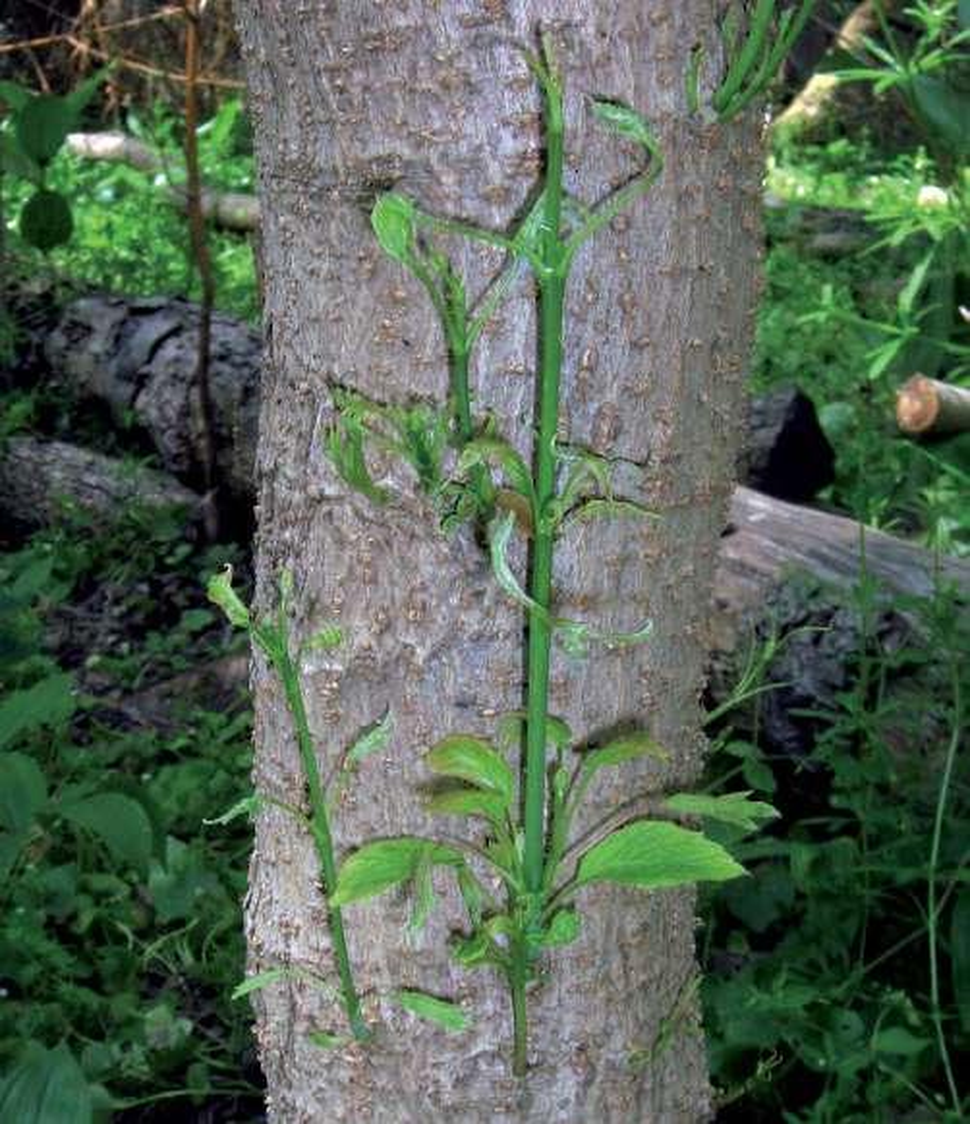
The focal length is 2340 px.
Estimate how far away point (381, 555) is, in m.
0.871
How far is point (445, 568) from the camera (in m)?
0.861
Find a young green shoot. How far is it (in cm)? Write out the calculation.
Position in the image: (538, 514)
Endpoints: (522, 1070), (530, 58)
Span in pixels = sqrt((530 - 522)^2 + (1070 - 58)^2) = 1012 px
True span: about 35.9 cm
Depth = focal length * true span / span in pixels = 2340 * 35.9 / 1012 = 83.0 cm
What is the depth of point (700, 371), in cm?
87.0
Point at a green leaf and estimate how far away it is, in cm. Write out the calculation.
Position in the image: (656, 858)
Endpoints: (582, 858), (742, 868)
Span in pixels = sqrt((742 - 582)^2 + (868 - 858)^2) = 160 px
True span: about 5.7 cm
Depth = focal length * true span / span in pixels = 2340 * 5.7 / 160 = 83.4 cm
